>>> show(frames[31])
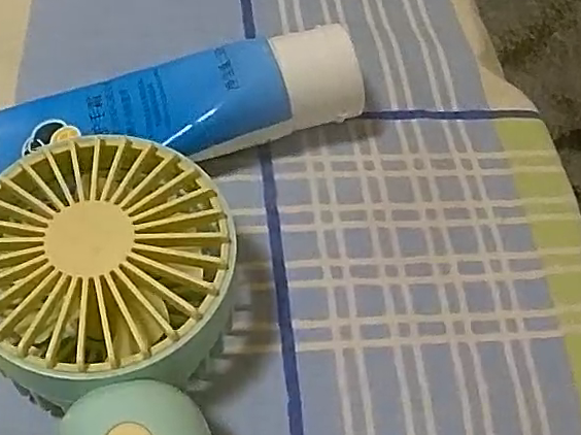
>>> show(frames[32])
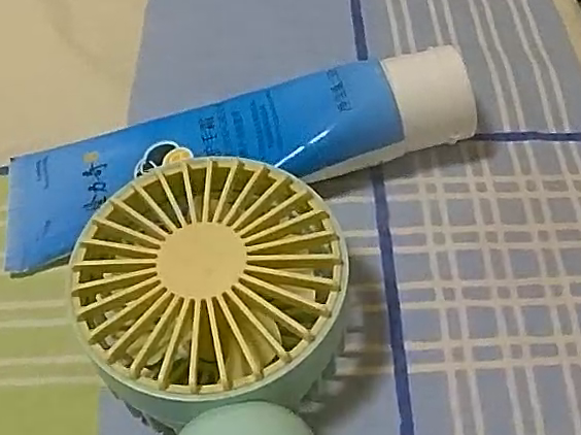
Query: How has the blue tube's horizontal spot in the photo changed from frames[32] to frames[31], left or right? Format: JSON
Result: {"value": "left"}
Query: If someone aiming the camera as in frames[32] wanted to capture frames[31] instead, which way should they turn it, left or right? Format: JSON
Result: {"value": "right"}
